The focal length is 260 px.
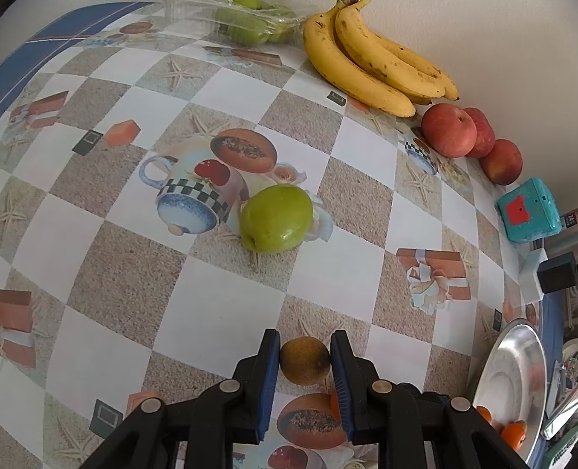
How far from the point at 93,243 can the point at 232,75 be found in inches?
7.68

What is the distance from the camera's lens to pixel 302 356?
105 millimetres

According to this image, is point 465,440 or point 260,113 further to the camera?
point 260,113

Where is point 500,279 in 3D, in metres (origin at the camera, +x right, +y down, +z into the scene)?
(0.262, 0.047, 0.243)

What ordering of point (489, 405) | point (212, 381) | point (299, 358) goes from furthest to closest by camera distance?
point (489, 405)
point (212, 381)
point (299, 358)

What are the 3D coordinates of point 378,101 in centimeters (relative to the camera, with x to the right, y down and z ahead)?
(9.6, -15.3, 25.5)

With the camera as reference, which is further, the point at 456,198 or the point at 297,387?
the point at 456,198

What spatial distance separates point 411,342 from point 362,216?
10.8cm

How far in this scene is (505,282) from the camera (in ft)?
0.808

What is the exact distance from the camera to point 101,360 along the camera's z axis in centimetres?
11.1

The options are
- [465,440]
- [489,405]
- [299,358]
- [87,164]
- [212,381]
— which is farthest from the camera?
[489,405]

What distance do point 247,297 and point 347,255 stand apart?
0.078 meters

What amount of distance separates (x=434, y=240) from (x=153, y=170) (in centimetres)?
24.5

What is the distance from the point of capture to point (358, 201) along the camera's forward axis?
0.678ft

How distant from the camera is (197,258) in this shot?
154 millimetres

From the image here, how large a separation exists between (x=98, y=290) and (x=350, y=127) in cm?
24.9

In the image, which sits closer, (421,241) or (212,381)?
(212,381)

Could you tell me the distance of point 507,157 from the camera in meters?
0.287

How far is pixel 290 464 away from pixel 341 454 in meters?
0.037

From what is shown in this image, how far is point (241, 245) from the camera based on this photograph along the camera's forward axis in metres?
0.165

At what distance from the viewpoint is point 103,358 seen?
4.39 inches

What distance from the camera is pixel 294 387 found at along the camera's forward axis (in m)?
0.140

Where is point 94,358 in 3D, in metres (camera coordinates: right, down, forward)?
(-0.116, 0.067, 0.109)
